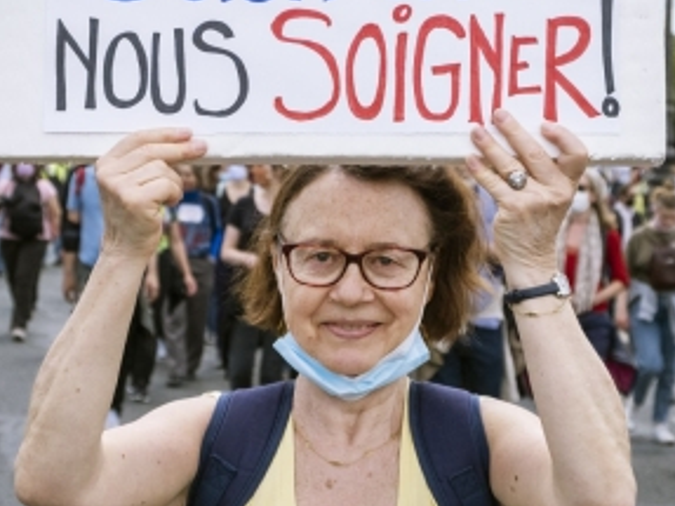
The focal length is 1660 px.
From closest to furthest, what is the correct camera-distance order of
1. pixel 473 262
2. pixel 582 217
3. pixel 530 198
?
1. pixel 530 198
2. pixel 473 262
3. pixel 582 217

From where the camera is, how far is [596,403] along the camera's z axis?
2396 mm

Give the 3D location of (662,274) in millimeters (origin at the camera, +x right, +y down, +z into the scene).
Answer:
(2137, 138, 10936)

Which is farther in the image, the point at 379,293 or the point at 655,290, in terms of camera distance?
the point at 655,290

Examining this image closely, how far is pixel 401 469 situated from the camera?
2.59 metres

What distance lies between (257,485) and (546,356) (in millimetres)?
505

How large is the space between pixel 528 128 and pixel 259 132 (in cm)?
41

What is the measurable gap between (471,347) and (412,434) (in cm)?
514

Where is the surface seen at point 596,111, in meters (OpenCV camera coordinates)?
(0.40, -0.22, 2.56)

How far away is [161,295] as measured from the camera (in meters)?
12.8

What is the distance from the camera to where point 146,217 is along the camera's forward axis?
7.78ft

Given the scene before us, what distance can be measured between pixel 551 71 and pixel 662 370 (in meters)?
8.89

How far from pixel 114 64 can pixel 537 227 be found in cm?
70

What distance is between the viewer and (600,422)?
240cm

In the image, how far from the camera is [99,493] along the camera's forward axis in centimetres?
252

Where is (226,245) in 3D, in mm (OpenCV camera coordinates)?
(-708, -46, 10616)

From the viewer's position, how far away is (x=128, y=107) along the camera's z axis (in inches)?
100

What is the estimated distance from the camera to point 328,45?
8.47ft

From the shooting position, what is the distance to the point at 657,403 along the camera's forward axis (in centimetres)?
1117

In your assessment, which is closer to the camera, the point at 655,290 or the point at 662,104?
the point at 662,104

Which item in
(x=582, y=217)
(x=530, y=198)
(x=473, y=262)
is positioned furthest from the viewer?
(x=582, y=217)

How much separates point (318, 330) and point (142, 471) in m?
0.35

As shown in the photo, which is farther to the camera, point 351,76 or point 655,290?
point 655,290
